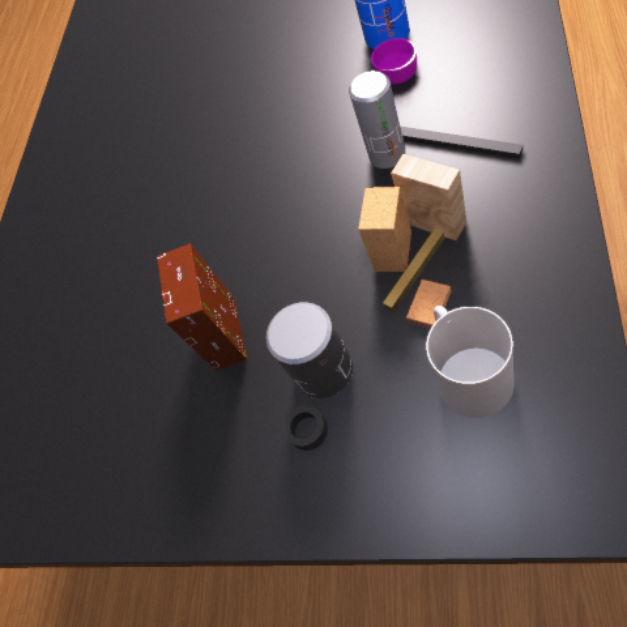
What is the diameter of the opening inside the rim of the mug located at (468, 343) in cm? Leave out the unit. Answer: 8.3
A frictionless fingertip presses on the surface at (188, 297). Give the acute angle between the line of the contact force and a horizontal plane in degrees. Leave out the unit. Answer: 90
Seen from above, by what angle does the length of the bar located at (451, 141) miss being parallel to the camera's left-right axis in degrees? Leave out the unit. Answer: 25
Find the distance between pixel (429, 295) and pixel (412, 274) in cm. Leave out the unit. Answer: 3.8
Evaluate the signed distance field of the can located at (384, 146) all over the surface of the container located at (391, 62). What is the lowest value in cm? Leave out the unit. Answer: 11.4
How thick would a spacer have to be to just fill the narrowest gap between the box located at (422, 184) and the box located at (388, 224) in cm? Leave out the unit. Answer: 0.9
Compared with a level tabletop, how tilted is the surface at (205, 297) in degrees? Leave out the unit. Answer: 89
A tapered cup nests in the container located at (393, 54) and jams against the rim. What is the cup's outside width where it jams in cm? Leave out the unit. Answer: 6.4
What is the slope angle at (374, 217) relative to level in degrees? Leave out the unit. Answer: 0
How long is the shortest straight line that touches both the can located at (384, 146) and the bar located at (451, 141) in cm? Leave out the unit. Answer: 0.6
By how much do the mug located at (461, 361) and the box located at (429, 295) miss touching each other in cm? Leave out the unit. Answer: 2.3
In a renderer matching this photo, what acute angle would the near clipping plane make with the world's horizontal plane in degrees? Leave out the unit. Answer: 33
